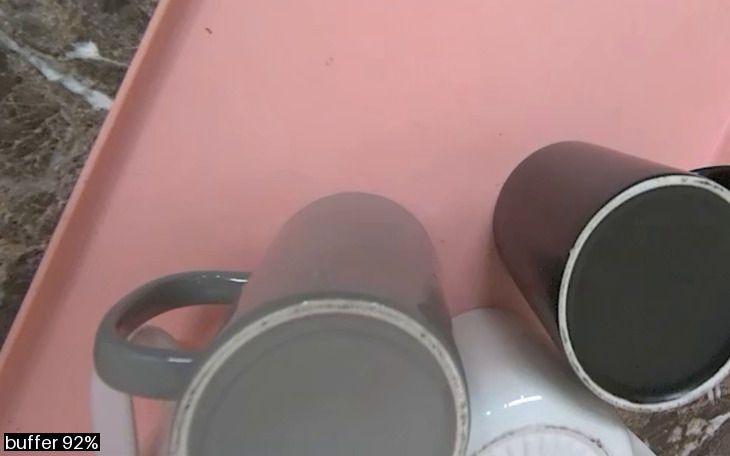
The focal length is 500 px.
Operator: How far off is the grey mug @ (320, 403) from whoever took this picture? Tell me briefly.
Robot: Depth: 0.144 meters.
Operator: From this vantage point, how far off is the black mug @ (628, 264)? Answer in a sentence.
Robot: The depth is 0.151 meters.
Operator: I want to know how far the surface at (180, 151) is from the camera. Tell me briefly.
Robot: Around 0.242 meters.
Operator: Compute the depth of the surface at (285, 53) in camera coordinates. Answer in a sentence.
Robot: It's about 0.230 meters away.
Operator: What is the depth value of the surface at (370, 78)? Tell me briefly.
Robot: Close to 0.231 meters.
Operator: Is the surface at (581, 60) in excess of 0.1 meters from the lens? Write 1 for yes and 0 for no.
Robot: 1
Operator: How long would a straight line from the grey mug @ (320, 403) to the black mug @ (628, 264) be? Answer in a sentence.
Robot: My estimate is 0.100 meters.
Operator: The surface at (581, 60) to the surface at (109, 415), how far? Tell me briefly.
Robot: approx 0.230 meters
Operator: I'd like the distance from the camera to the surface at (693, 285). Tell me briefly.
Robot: About 0.152 meters from the camera.
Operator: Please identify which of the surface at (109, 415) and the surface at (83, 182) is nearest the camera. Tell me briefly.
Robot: Looks like the surface at (109, 415).
